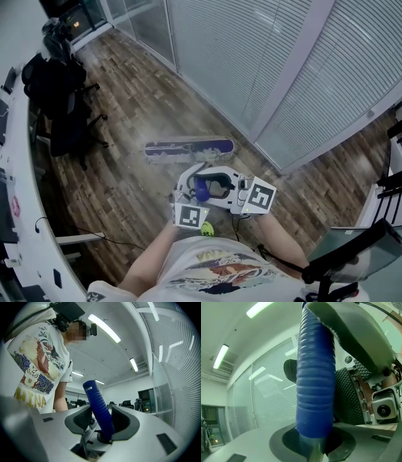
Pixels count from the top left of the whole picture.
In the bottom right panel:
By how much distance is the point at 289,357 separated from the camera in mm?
1092

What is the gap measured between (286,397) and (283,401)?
8.4 cm

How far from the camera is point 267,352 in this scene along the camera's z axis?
139.0cm

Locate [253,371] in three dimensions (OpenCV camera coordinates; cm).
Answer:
(-119.1, -28.0, 144.5)

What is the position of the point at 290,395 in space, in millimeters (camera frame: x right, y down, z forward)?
(-161, 198, 910)

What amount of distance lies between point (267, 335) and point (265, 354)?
88.0cm

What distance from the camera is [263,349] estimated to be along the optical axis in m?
1.484

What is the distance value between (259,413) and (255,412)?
0.153 meters

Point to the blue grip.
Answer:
(315, 374)

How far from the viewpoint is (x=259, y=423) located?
40.46 inches

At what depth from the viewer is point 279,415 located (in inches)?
35.65

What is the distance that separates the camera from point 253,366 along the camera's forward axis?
1507 mm

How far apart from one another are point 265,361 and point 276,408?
1.043m

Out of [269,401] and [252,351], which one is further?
[252,351]

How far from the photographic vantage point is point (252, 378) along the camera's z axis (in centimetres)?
138.3

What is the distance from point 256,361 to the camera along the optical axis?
1489 mm

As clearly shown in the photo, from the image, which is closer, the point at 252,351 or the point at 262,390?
the point at 262,390
